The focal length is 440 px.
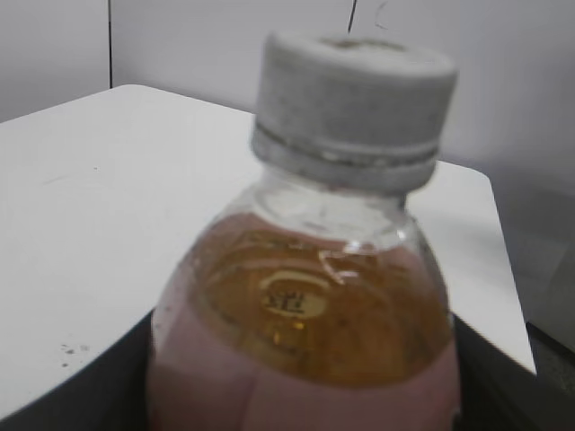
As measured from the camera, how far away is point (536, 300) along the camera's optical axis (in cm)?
67.6

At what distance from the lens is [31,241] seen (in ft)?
1.064

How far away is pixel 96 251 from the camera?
0.328m

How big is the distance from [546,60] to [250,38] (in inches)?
15.18

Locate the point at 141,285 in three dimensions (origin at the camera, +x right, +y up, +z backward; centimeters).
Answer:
(-10.0, -5.8, -30.3)

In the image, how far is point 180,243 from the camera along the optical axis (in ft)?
1.161

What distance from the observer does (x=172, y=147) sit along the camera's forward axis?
1.712ft

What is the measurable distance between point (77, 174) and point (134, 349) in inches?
15.12

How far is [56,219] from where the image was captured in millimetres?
355

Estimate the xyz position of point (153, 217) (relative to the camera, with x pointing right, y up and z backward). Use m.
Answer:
(-0.116, -0.015, -0.382)

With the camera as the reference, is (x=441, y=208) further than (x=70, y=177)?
Yes

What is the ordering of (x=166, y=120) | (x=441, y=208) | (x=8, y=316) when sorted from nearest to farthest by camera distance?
(x=8, y=316)
(x=441, y=208)
(x=166, y=120)

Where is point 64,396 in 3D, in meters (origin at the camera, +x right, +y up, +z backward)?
(-0.035, -0.031, -0.071)

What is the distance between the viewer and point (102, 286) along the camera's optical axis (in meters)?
0.295

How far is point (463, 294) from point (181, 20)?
21.37 inches

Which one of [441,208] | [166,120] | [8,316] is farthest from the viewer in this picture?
[166,120]

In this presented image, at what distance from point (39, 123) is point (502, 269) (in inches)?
20.41

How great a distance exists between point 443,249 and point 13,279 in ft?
1.134

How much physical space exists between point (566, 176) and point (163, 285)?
0.542 meters

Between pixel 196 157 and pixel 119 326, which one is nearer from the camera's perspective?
pixel 119 326

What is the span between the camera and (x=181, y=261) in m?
0.323

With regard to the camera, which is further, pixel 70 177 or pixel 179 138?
pixel 179 138

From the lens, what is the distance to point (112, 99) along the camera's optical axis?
0.634 meters
